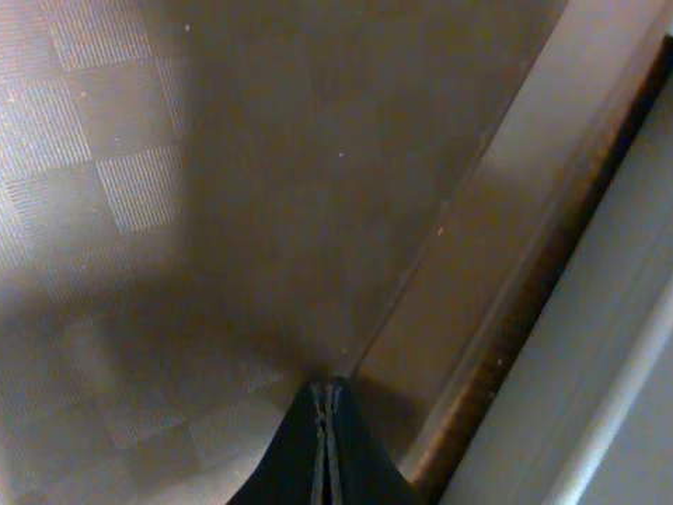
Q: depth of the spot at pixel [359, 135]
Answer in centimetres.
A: 9 centimetres.
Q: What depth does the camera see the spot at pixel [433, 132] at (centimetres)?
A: 10 centimetres.
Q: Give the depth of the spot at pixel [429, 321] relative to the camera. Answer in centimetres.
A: 11 centimetres.
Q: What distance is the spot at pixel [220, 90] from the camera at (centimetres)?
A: 8 centimetres.
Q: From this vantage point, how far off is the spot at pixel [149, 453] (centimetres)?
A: 9 centimetres.
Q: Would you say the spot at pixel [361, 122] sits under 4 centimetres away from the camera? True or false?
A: False.
